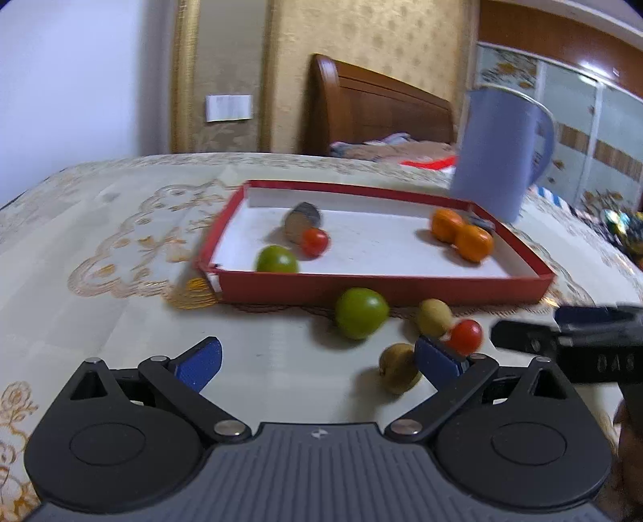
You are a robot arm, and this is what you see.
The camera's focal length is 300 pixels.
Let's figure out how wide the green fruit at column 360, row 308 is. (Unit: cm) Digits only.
3.1
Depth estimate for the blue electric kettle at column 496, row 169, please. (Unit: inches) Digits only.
16.2
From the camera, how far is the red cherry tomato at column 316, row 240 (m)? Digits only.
0.265
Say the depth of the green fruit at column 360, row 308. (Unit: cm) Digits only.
18.3
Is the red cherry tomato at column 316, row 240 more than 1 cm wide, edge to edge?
yes
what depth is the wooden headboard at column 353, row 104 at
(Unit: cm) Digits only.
124.9
